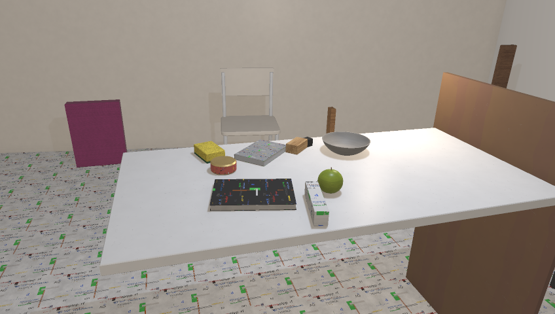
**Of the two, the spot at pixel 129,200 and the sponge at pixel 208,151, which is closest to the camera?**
The closer one is the spot at pixel 129,200.

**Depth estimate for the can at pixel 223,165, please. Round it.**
It's roughly 123 cm from the lens.

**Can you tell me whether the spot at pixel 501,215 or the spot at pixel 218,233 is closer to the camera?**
The spot at pixel 218,233 is the nearer one.

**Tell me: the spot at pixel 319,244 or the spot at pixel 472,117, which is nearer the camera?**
That's the spot at pixel 472,117.

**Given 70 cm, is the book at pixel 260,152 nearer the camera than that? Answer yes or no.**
no

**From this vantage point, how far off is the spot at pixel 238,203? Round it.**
It's about 105 cm away.

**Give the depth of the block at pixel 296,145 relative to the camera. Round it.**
The depth is 141 cm.

